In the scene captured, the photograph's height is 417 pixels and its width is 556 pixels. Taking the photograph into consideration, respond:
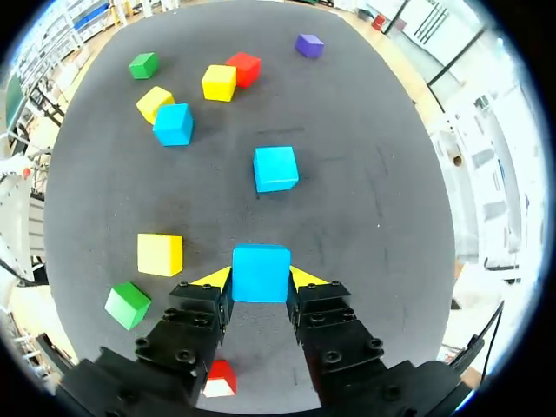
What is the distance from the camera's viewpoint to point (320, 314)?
0.061 metres

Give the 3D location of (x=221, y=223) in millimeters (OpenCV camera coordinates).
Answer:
(-39, 19, 154)

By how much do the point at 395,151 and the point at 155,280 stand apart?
0.321 metres

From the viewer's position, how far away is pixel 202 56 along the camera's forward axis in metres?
0.192

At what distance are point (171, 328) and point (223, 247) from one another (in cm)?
10.2

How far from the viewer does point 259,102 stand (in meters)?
0.184

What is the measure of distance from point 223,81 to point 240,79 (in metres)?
0.033

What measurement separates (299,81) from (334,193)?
0.153m

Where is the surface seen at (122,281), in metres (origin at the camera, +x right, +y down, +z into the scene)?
(-0.143, 0.079, 0.128)

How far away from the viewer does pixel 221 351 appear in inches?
5.06

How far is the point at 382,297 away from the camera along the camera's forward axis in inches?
6.28

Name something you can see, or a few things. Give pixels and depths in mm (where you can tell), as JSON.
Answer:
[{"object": "green cube", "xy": [128, 305], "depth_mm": 99}, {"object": "yellow cube", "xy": [159, 254], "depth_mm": 113}, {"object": "red cube", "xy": [219, 380]}]

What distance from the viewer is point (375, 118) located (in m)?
0.207

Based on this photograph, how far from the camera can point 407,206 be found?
0.187 meters

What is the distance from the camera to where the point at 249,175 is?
0.544 ft

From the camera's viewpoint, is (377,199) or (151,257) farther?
(377,199)

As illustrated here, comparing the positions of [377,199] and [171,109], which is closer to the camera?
[171,109]

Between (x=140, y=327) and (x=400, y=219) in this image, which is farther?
(x=400, y=219)
